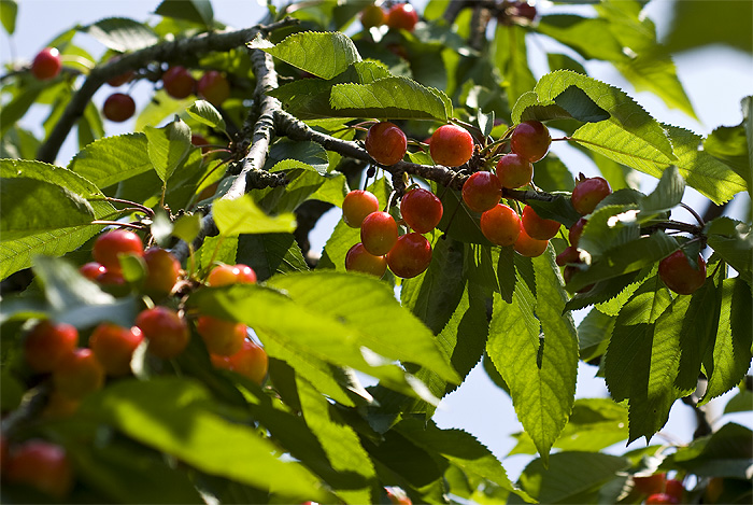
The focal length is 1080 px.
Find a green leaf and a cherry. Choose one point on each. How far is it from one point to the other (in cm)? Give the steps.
Green leaf: pixel (199, 433), depth ≈ 30.7 cm
Cherry: pixel (41, 467), depth ≈ 31.0 cm
Gap in the image plane ≈ 4.7 cm
Depth gap = 31.0 - 30.7 = 0.3 cm
Straight-line distance = sqrt(gap in the image plane^2 + depth gap^2) = sqrt(4.7^2 + 0.3^2) = 4.7 cm
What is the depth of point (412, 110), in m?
0.473
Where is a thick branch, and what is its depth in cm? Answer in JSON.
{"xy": [140, 62], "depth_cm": 72.9}
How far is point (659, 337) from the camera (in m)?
0.478
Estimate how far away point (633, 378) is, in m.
0.483
